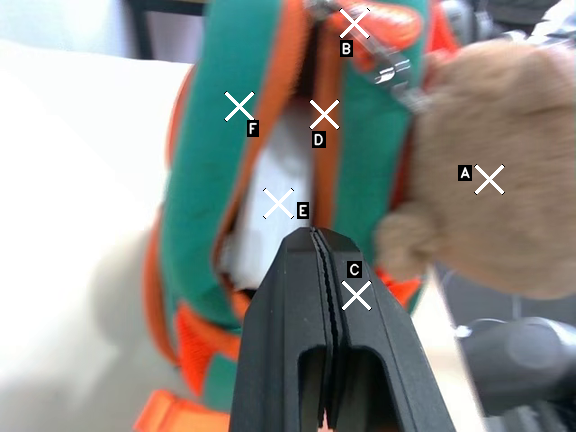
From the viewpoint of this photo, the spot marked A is 113 mm away.
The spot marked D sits 110 mm from the camera.
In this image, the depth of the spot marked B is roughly 97 mm.
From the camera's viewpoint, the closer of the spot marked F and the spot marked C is the spot marked C.
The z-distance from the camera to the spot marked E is 117 mm.
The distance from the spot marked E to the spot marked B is 57 mm.
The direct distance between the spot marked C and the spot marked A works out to 75 mm.
